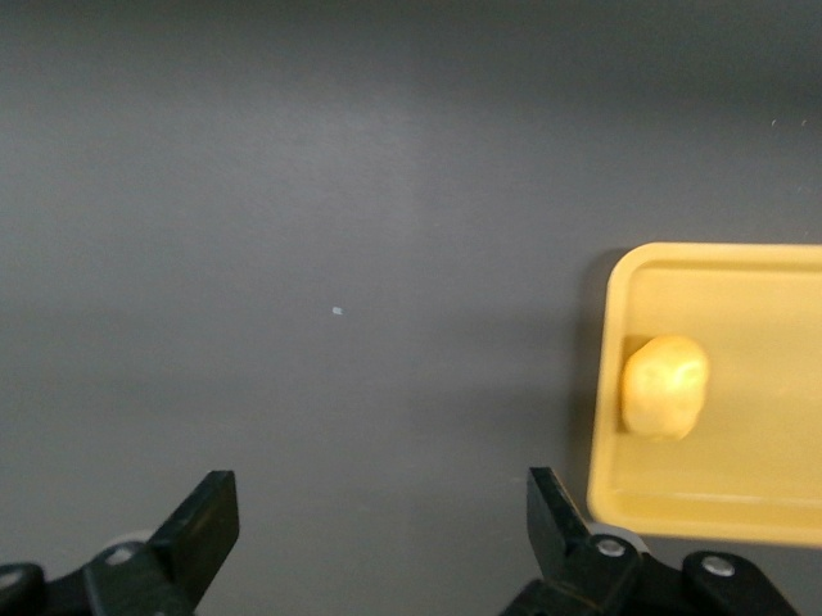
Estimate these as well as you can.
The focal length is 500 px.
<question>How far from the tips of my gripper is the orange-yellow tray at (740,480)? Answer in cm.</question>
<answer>I estimate 44 cm.</answer>
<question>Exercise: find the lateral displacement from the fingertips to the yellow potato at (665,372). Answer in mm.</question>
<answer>About 213 mm right, I think.</answer>
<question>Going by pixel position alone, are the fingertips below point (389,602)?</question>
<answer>No.</answer>
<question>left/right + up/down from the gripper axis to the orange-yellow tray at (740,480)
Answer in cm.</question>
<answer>Move the gripper 31 cm right and 12 cm down.</answer>
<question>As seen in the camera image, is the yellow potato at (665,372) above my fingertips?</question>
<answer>Yes.</answer>
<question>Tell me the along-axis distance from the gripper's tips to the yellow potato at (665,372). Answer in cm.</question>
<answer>Looks like 24 cm.</answer>
